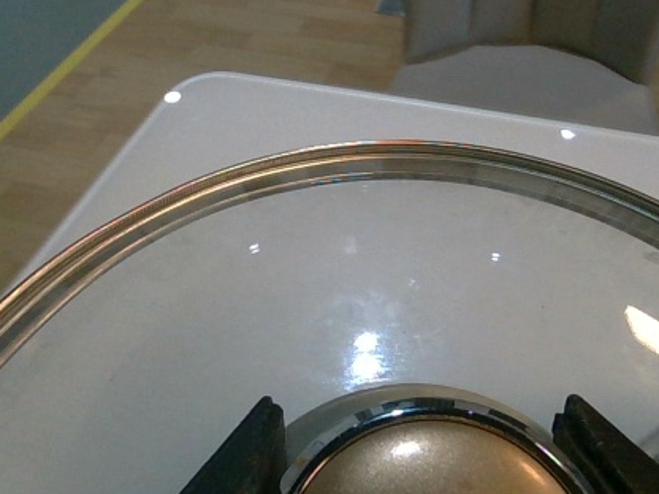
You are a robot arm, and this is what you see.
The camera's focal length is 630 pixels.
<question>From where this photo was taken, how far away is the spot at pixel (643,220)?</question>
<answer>approximately 0.170 metres</answer>
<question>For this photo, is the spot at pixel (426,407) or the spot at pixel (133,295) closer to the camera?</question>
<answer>the spot at pixel (426,407)</answer>
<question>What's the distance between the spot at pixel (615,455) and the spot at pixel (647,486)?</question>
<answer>approximately 0.006 metres</answer>
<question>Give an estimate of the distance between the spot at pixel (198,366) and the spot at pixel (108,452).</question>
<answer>approximately 0.033 metres</answer>
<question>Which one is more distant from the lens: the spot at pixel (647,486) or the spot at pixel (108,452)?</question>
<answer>the spot at pixel (108,452)</answer>
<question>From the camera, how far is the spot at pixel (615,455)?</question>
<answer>approximately 0.078 metres</answer>
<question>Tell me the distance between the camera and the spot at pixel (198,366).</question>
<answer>approximately 0.181 metres</answer>
